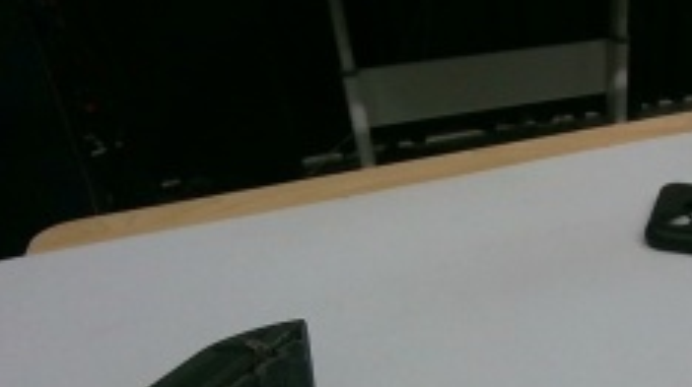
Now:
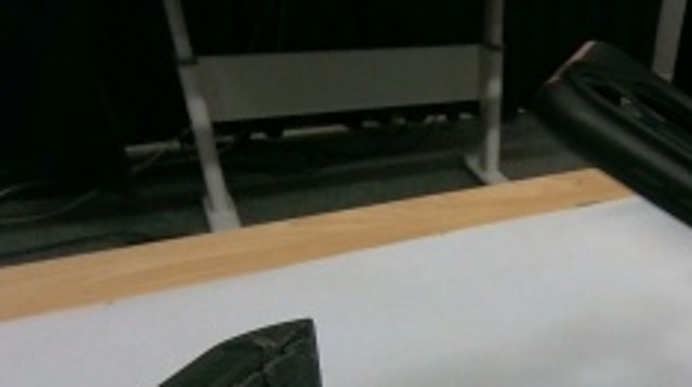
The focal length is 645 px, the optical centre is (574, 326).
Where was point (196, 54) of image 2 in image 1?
[358, 66]
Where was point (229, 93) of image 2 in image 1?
[384, 100]
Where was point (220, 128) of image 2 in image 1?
[375, 134]
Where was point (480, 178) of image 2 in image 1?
hidden
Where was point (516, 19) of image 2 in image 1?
[638, 16]
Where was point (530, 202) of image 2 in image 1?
[679, 130]
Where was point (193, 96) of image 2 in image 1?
[355, 103]
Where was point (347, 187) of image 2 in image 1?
hidden
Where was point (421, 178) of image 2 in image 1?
hidden
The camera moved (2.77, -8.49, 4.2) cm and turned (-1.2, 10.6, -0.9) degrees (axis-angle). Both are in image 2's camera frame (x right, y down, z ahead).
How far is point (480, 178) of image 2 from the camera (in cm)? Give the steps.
In image 1: hidden, so can't triangulate
Estimated depth ≈ 196.7 cm
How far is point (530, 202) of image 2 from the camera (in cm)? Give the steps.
In image 1: (679, 130)
Lens distortion: small
Corrected for the turn = (679, 130) rotated by (1.2, -10.6, 0.9) degrees = (562, 119)
Parallax in y = 119 - 202 = -83 px
Pixels from centre = 119 - 326 = -207 px
Depth = (focal length * move down - pixels from centre * move ahead) / parallax = (645 * (-8.49) - (-207) * 4.2) / (-83) = (-5476.05 - (-869.4)) / (-83) = -4606.65 / (-83) = 55.5 cm
